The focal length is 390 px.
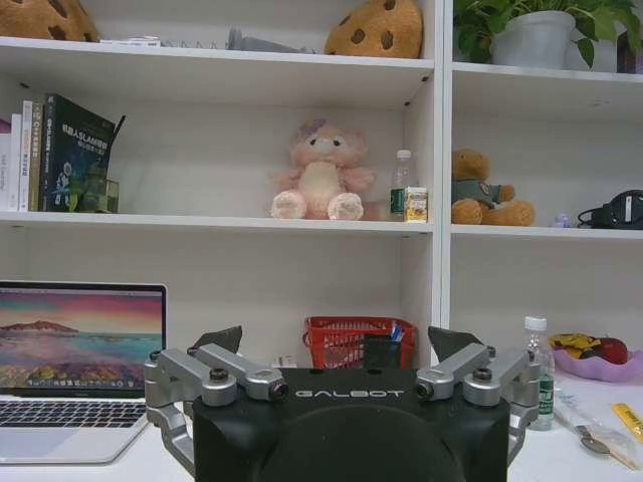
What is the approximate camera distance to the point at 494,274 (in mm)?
1075

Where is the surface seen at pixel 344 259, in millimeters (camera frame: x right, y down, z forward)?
(70, 42, 1047)

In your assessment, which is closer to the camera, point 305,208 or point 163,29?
point 305,208

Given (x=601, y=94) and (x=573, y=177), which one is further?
(x=573, y=177)

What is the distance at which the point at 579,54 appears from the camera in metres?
1.067

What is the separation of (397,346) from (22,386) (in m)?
0.685

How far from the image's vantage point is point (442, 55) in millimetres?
831

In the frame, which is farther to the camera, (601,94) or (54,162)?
(601,94)

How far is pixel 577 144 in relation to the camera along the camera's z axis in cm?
110.0

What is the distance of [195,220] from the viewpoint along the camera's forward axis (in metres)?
0.781

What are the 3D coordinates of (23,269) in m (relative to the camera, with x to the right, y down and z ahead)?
(-0.733, 0.064, 0.973)

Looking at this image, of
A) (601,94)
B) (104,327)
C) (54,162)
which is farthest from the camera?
(601,94)

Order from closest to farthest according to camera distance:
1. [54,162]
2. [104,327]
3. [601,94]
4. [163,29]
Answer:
[104,327], [54,162], [601,94], [163,29]

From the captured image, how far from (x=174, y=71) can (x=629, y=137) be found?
122.9cm

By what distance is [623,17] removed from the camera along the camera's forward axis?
2.842 ft

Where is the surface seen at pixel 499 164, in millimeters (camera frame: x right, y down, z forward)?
(504, -221, 1084)

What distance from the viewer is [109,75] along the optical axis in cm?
88.6

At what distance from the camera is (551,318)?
1.082 metres

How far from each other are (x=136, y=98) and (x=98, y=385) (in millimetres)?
709

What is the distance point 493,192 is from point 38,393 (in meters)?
1.053

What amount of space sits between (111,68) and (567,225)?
109.7 centimetres

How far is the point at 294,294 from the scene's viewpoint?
3.398 feet

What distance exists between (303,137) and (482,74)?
0.425m
